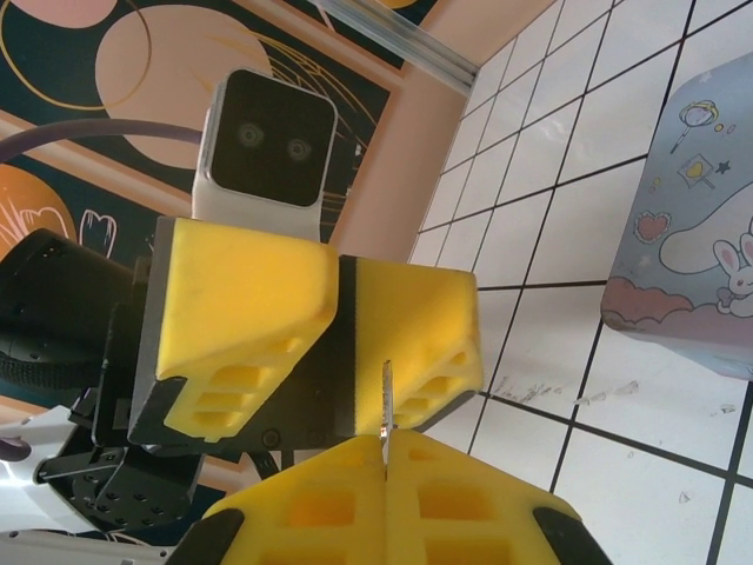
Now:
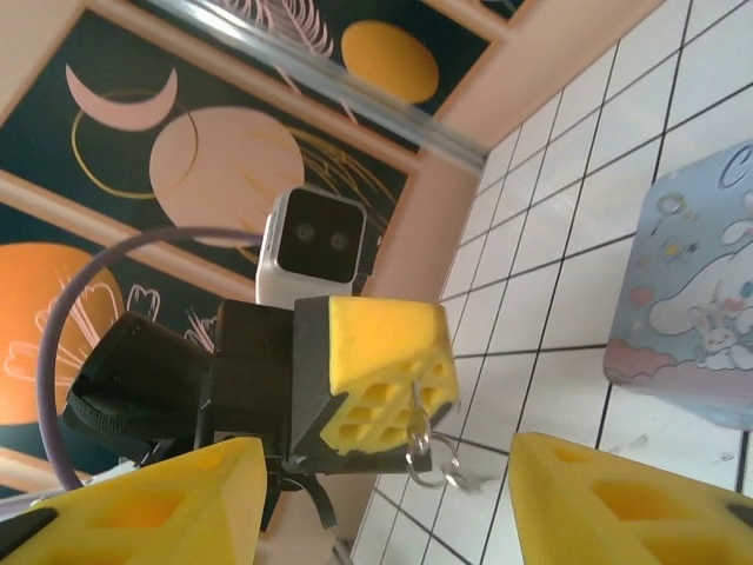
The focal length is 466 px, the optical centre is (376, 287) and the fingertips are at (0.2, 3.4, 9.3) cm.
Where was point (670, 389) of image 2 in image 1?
[681, 337]
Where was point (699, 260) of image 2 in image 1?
[731, 183]
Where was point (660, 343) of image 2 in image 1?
[673, 282]
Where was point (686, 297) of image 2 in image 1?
[711, 227]
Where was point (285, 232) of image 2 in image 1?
[221, 133]
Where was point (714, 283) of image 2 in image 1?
[749, 211]
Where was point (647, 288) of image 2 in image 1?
[661, 217]
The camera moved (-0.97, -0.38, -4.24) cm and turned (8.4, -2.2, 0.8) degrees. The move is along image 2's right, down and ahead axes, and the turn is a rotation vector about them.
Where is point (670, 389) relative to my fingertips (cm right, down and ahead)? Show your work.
In image 1: (681, 337)
Lens distortion: small
Without the rotation = (681, 337) rotated by (-8.4, 2.2, -0.8) degrees = (717, 405)
Parallax in x = 717 - 670 = 47 px
Pixels from centre = 717 - 376 = 341 px
Depth = (focal length × move right - pixels from centre × move ahead) / parallax = (466 × (-0.97) - 341 × (-4.24)) / 47 = (-452.02 - (-1445.84)) / 47 = 993.82 / 47 = 21.1 cm
Right of the camera = (x - centre x) × depth / focal length = (670 - 376) × 21.1 / 466 = 13.3 cm
Down from the camera = (y - centre y) × depth / focal length = (389 - 287) × 21.1 / 466 = 4.6 cm
From the fingertips = (right, down, depth) - fingertips = (13.3, 4.6, 21.1) - (0.2, 3.4, 9.3) = (13.1, 1.2, 11.8) cm
If I closed now, would that point be between the fingertips? no
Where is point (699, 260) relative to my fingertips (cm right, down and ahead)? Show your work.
In image 1: (731, 183)
Lens distortion: small
Without the rotation = (731, 183) rotated by (-8.4, 2.2, -0.8) degrees = (751, 246)
Parallax in x = 751 - 699 = 52 px
Pixels from centre = 751 - 376 = 375 px
Depth = (focal length × move right - pixels from centre × move ahead) / parallax = (466 × (-0.97) - 375 × (-4.24)) / 52 = (-452.02 - (-1590)) / 52 = 1137.98 / 52 = 21.9 cm
Right of the camera ≈ 15.4 cm
Down from the camera ≈ -1.3 cm
From the fingertips = (right, down, depth) - fingertips = (15.4, -1.3, 21.9) - (0.2, 3.4, 9.3) = (15.2, -4.7, 12.6) cm
If I closed now, would that point be between the fingertips? no
